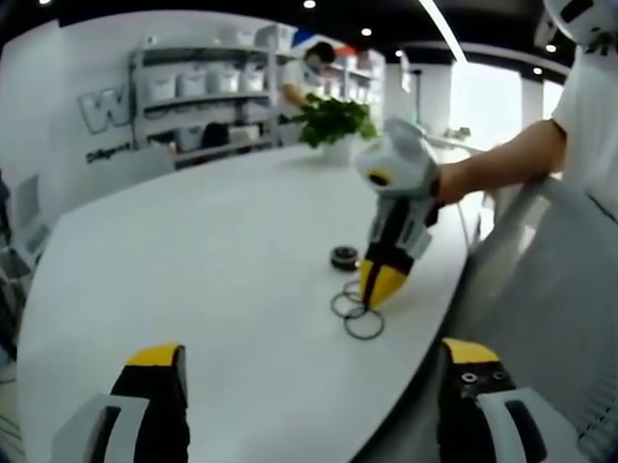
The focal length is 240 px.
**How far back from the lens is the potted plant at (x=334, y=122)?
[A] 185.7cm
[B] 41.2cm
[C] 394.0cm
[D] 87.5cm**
D

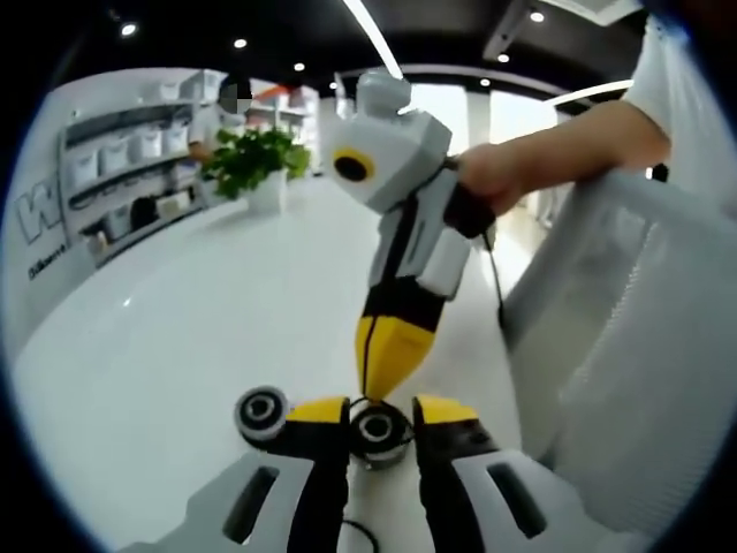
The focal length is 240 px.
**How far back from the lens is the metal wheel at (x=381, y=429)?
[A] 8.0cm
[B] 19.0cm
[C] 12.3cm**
C

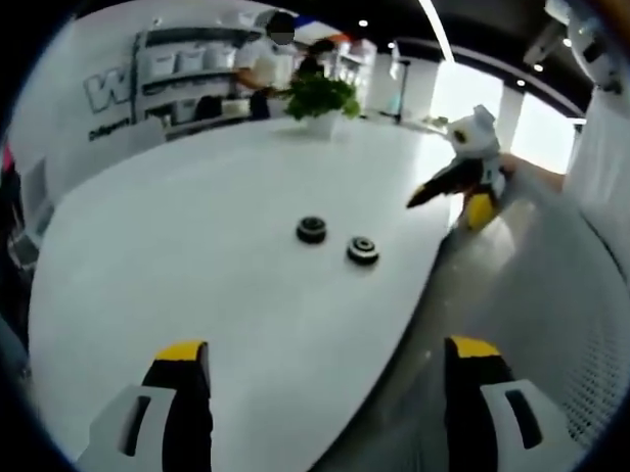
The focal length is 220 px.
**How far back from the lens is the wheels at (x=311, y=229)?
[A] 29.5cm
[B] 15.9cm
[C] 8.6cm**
A

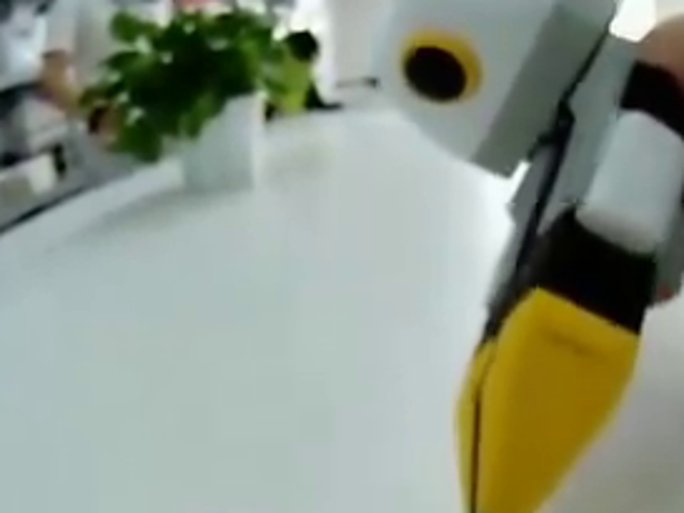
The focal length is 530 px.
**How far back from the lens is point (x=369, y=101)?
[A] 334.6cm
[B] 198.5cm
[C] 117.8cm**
B

